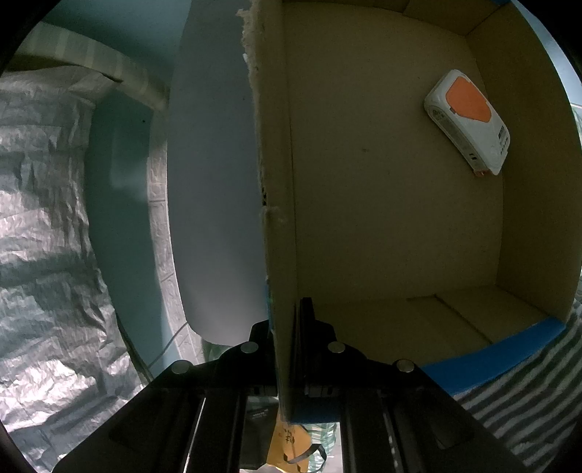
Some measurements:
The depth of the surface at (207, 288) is 17.1 centimeters.
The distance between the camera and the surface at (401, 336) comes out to 11.6 centimeters.
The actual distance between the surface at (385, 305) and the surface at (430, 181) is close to 10.2 centimeters.
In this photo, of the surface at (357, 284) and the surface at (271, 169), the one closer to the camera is the surface at (271, 169).
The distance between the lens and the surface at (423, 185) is 14.7 centimeters.
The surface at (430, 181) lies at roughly 14.6 centimeters from the camera.
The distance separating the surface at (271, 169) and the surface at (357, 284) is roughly 13.1 centimeters.
